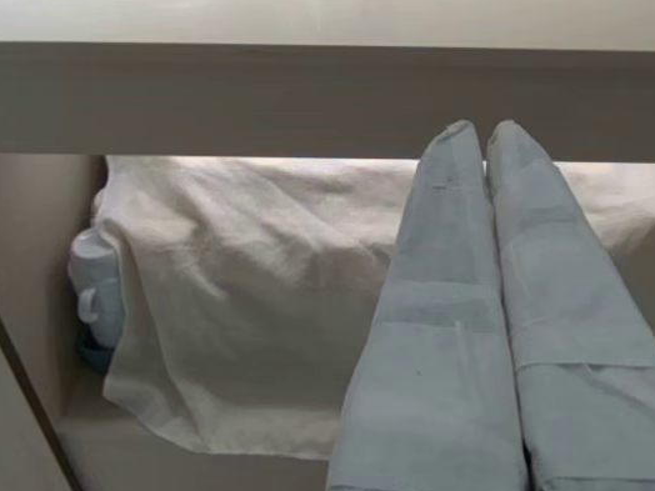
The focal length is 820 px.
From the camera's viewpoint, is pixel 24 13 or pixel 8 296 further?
pixel 8 296

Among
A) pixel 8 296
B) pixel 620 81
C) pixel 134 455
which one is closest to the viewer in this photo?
pixel 620 81

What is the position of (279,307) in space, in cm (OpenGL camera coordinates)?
(-5.2, -6.8, -92.2)

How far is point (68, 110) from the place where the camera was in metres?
0.64

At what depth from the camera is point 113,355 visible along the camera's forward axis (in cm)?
97.6

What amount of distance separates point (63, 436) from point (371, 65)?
619mm

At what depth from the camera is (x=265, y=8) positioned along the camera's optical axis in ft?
2.02

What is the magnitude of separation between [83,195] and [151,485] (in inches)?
13.86

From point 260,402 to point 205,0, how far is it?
1.604 feet

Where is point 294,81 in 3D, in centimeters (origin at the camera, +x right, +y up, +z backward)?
(-2.4, 11.9, -59.1)

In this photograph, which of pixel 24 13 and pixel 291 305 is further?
pixel 291 305

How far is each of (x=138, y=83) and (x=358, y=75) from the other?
6.38 inches

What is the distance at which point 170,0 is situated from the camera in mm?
632

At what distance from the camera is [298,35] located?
58.1cm

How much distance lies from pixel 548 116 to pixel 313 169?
15.51 inches

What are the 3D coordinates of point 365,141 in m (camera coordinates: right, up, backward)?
(0.029, 0.080, -0.621)

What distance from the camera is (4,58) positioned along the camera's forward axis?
1.985 feet

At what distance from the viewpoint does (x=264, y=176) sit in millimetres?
930

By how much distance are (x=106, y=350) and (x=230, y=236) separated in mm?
208

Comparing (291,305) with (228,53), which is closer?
(228,53)

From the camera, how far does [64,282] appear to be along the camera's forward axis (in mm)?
934

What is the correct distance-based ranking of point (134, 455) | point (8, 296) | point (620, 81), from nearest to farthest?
point (620, 81) < point (8, 296) < point (134, 455)

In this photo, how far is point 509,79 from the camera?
0.57 m
